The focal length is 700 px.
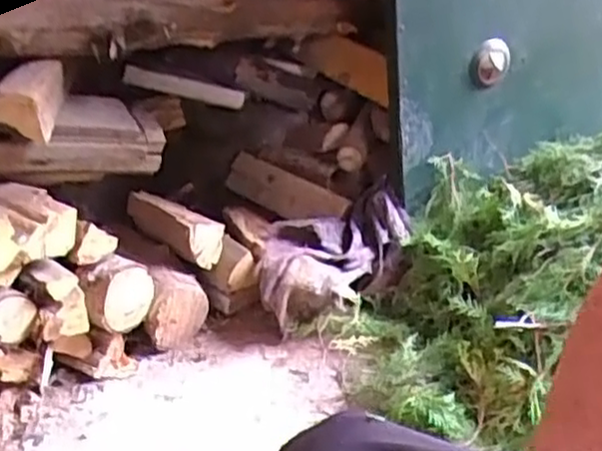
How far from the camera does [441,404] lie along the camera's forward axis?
3.009ft

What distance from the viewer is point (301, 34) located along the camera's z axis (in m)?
1.415

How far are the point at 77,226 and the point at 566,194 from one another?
2.478ft

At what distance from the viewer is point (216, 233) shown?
1186mm

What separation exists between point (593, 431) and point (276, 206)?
117.0cm

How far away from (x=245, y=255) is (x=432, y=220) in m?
0.345

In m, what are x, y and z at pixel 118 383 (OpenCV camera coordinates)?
(-0.286, 0.247, 1.101)

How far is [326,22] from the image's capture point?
1363 millimetres

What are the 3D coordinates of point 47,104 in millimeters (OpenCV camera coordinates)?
(-371, -178, 1031)

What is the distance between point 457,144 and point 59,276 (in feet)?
2.379

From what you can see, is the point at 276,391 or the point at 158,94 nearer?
the point at 276,391

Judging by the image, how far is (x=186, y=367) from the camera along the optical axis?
1.115m

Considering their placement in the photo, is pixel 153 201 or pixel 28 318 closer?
pixel 28 318

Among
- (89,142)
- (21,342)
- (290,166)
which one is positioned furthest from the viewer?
(290,166)

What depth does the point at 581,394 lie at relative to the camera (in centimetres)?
26.7

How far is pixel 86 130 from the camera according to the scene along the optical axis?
110.6cm

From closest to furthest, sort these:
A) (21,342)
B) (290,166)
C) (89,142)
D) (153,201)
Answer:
(21,342)
(89,142)
(153,201)
(290,166)

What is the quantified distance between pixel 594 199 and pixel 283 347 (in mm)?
536

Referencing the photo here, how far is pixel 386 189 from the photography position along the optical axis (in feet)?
4.097

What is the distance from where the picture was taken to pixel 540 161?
1.253 meters

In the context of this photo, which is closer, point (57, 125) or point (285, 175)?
point (57, 125)

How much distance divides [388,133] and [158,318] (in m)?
0.560

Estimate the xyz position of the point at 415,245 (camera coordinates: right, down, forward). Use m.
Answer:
(0.201, 0.036, 1.230)
